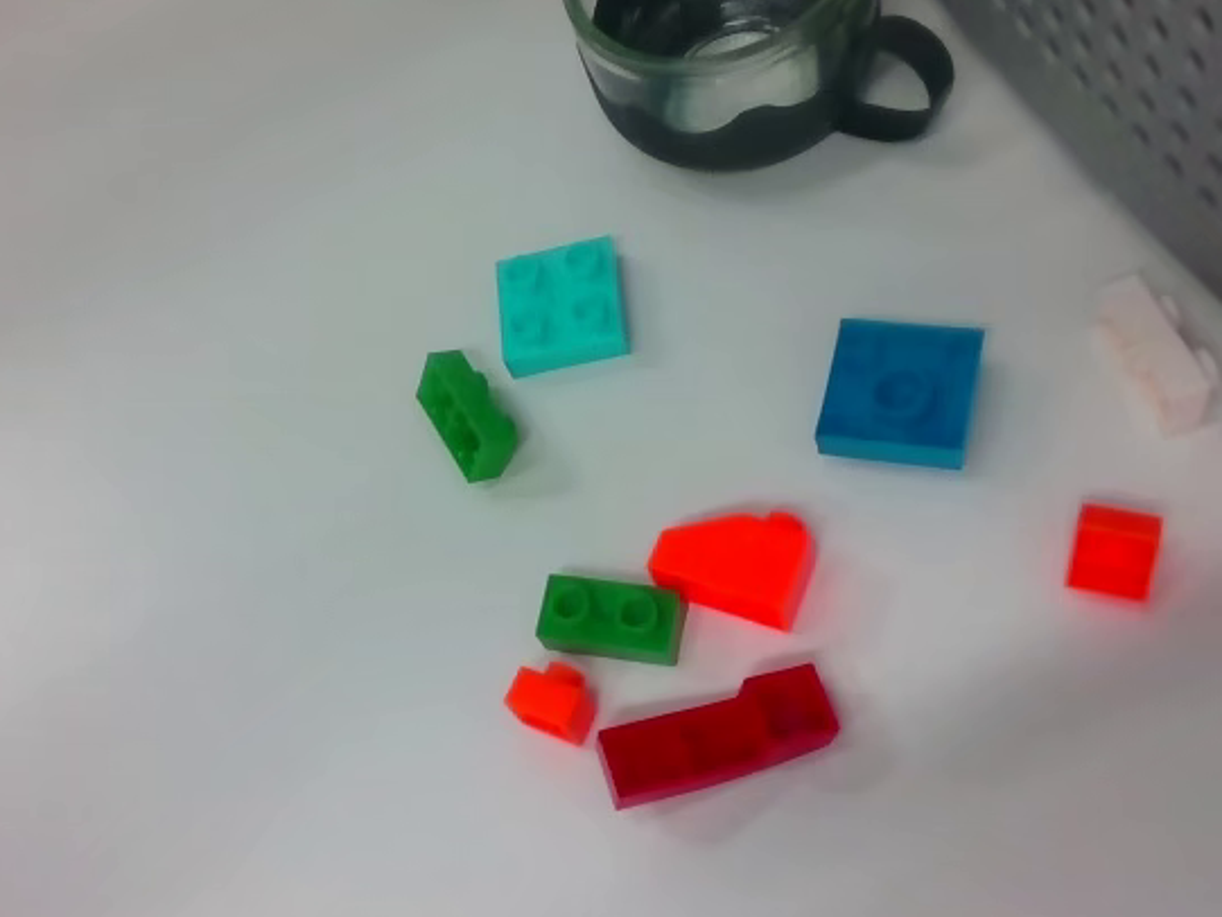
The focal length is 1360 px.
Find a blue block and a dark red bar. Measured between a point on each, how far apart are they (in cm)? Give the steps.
Blue block: pixel (900, 394), depth ≈ 31.0 cm
Dark red bar: pixel (719, 735), depth ≈ 28.8 cm
Difference in the image plane ≈ 8.5 cm
Depth difference = 31.0 - 28.8 = 2.2 cm
Straight-line distance = sqrt(difference in the image plane^2 + depth difference^2) = sqrt(8.5^2 + 2.2^2) = 8.8 cm
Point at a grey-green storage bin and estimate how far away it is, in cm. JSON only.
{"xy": [1110, 50], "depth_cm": 28.2}
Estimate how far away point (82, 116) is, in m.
0.45
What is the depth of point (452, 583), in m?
0.34
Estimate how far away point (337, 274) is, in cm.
38.9
